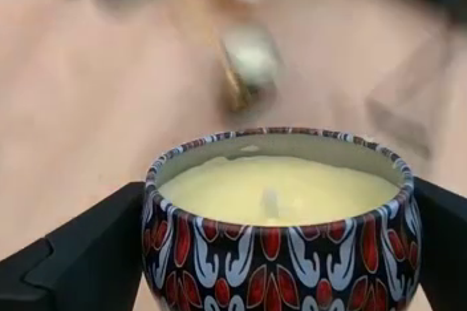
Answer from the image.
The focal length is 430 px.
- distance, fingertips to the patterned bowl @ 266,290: 1.5 in.
